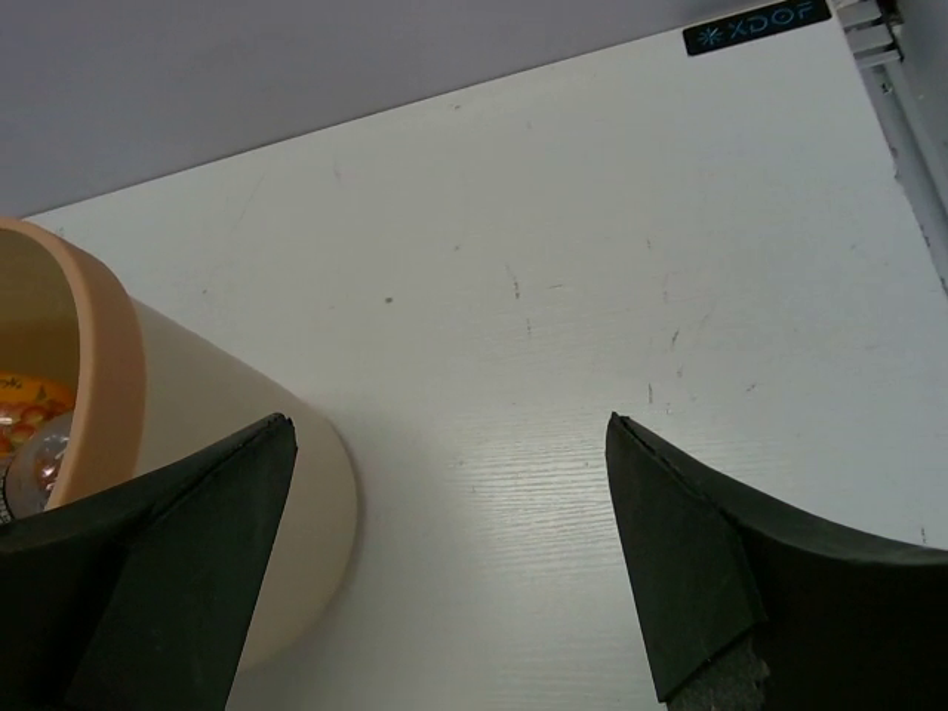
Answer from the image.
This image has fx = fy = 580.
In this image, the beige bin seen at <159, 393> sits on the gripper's left.
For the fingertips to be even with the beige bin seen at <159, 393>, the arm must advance 66 millimeters.
